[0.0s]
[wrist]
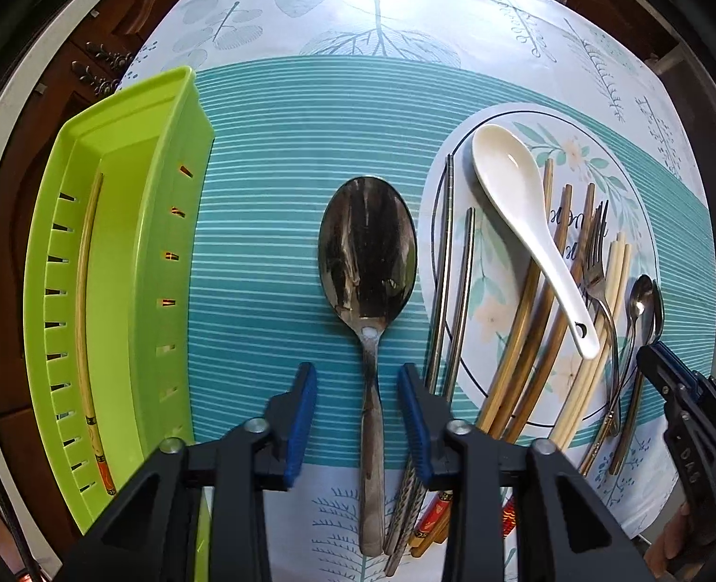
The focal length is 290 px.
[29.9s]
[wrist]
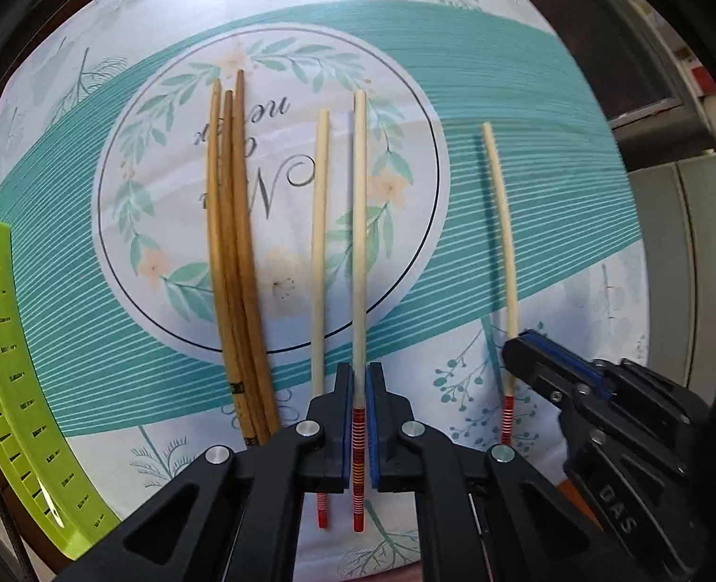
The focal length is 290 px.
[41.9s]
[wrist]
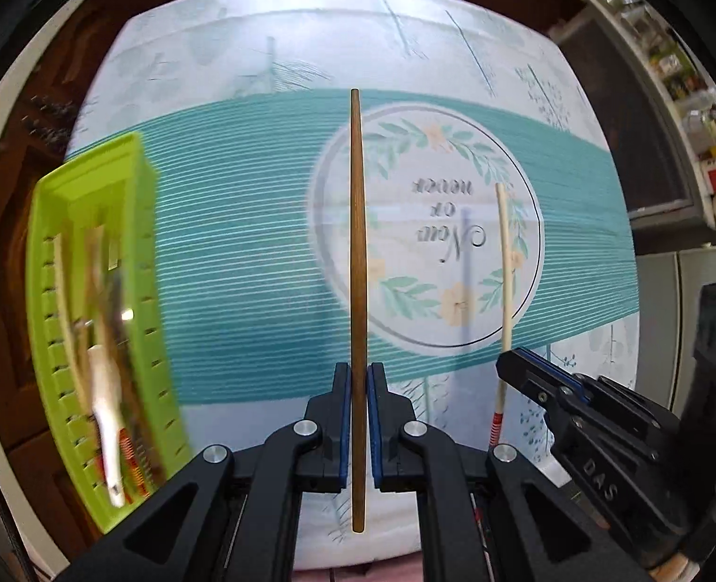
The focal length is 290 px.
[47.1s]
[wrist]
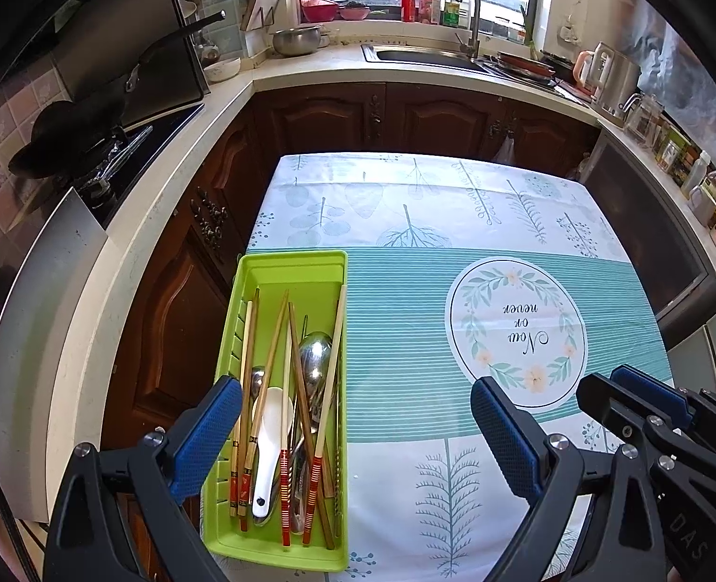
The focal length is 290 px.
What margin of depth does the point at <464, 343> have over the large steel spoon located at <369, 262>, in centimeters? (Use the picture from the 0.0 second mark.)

2.3

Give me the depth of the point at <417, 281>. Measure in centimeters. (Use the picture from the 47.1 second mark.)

33.6

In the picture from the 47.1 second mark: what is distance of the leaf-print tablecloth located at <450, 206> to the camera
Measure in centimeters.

40.9

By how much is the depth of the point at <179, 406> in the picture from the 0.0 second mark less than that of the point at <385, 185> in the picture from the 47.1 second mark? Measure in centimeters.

32.4

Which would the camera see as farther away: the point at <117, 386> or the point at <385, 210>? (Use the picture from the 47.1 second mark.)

point at <385, 210>

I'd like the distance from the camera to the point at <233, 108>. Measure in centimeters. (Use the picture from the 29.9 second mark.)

11.2

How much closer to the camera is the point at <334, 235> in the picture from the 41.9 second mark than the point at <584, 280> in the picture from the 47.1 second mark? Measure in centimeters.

12.5

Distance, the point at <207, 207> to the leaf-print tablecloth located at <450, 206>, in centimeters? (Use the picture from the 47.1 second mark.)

41.8

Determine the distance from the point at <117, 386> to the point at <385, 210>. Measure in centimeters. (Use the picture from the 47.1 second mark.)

42.0

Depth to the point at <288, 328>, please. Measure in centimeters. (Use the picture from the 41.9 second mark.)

20.3

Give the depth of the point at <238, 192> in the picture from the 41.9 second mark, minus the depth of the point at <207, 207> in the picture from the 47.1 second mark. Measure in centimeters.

-26.3

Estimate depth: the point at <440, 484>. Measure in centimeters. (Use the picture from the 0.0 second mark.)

6.3

